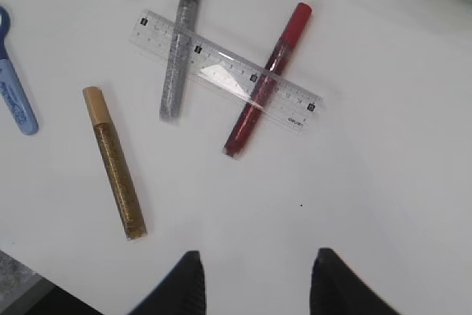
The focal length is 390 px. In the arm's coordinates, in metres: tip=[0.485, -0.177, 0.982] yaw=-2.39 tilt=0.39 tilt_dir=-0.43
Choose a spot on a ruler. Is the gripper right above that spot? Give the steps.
Ruler: pixel (292, 106)
Going straight down, the gripper lands at: (288, 193)
Gap right in the image: about 0.003 m
Gap up in the image: about 0.067 m
Image right, in the arm's axes = (cos(yaw), sin(yaw)) = (cos(-2.39), sin(-2.39)) = (-0.731, -0.683)
Image up, in the arm's axes = (-sin(yaw), cos(yaw)) = (0.683, -0.731)
Move = gap right * image right + gap up * image up = 0.003 * (-0.731, -0.683) + 0.067 * (0.683, -0.731) = (0.044, -0.051) m
Goal = tip + move = (0.485, -0.177) + (0.044, -0.051) = (0.529, -0.228) m
Length of the move = sqrt(0.044^2 + (-0.051)^2) = 0.067 m
Lined up (within 0.02 m)? 0.067 >= 0.02, so no
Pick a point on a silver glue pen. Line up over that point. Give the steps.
Silver glue pen: pixel (172, 109)
Going straight down, the gripper lands at: (288, 193)
Gap right in the image: about -0.093 m
Gap up in the image: about 0.068 m
Image right, in the arm's axes = (cos(yaw), sin(yaw)) = (cos(-2.39), sin(-2.39)) = (-0.731, -0.683)
Image up, in the arm's axes = (-sin(yaw), cos(yaw)) = (0.683, -0.731)
Move = gap right * image right + gap up * image up = -0.093 * (-0.731, -0.683) + 0.068 * (0.683, -0.731) = (0.114, 0.014) m
Goal = tip + move = (0.485, -0.177) + (0.114, 0.014) = (0.599, -0.163) m
Length of the move = sqrt(0.114^2 + 0.014^2) = 0.115 m
Lined up before moving (within 0.02 m)? 0.115 >= 0.02, so no
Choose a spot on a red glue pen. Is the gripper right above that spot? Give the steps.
Red glue pen: pixel (277, 62)
Going straight down, the gripper lands at: (288, 193)
Gap right in the image: about -0.008 m
Gap up in the image: about 0.102 m
Image right, in the arm's axes = (cos(yaw), sin(yaw)) = (cos(-2.39), sin(-2.39)) = (-0.731, -0.683)
Image up, in the arm's axes = (-sin(yaw), cos(yaw)) = (0.683, -0.731)
Move = gap right * image right + gap up * image up = -0.008 * (-0.731, -0.683) + 0.102 * (0.683, -0.731) = (0.076, -0.069) m
Goal = tip + move = (0.485, -0.177) + (0.076, -0.069) = (0.561, -0.246) m
Length of the move = sqrt(0.076^2 + (-0.069)^2) = 0.103 m
Lined up (within 0.02 m)? 0.103 >= 0.02, so no
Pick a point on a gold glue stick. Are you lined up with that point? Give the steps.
Gold glue stick: pixel (111, 152)
Going straight down, the gripper lands at: (288, 193)
Gap right in the image: about -0.143 m
Gap up in the image: about 0.033 m
Image right, in the arm's axes = (cos(yaw), sin(yaw)) = (cos(-2.39), sin(-2.39)) = (-0.731, -0.683)
Image up, in the arm's axes = (-sin(yaw), cos(yaw)) = (0.683, -0.731)
Move = gap right * image right + gap up * image up = -0.143 * (-0.731, -0.683) + 0.033 * (0.683, -0.731) = (0.127, 0.074) m
Goal = tip + move = (0.485, -0.177) + (0.127, 0.074) = (0.612, -0.103) m
Length of the move = sqrt(0.127^2 + 0.074^2) = 0.147 m
Lined up (within 0.02 m)? 0.147 >= 0.02, so no
